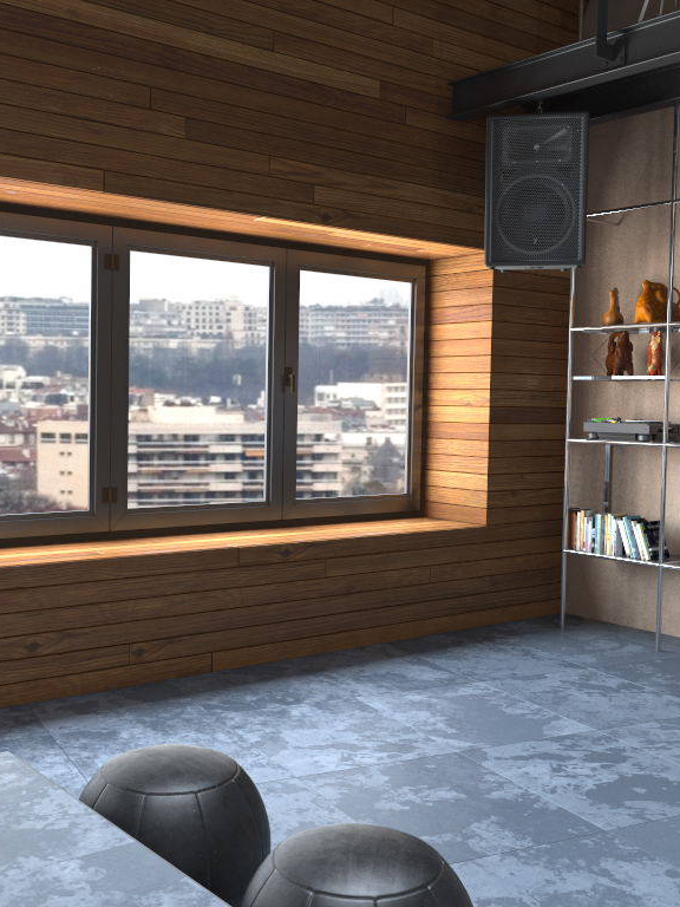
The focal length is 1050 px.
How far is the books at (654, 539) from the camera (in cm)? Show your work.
Edge pixels: (644, 519), (653, 561)
Physical span ~ 21.3 cm
Span in pixels = sqrt((653 - 644)**2 + (561 - 519)**2) = 43 px
Distance = focal length * physical span / span in pixels = 1050 * 21.3 / 43 = 520.1 cm
